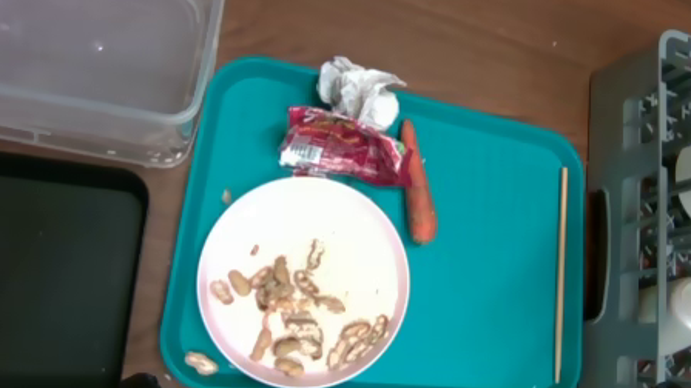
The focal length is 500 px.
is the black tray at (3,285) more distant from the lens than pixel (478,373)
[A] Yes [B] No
B
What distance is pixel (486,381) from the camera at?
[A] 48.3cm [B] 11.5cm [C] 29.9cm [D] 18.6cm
A
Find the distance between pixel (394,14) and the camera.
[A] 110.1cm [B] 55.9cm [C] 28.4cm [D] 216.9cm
B
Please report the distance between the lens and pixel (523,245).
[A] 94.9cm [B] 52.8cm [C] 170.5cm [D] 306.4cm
B
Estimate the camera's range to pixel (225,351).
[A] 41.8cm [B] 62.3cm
A
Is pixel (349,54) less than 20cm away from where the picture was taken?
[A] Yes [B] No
B
